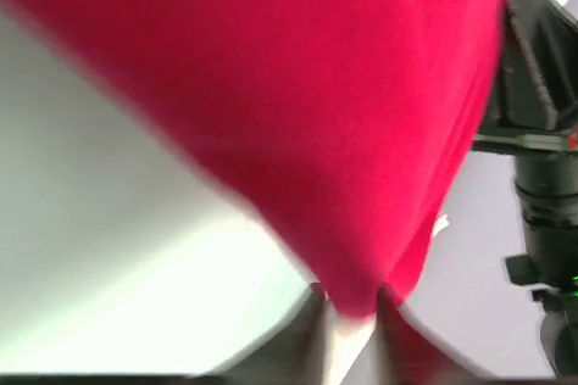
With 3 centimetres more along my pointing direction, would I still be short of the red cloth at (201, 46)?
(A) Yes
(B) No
B

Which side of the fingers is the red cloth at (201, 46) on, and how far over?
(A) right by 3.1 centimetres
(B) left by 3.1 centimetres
B

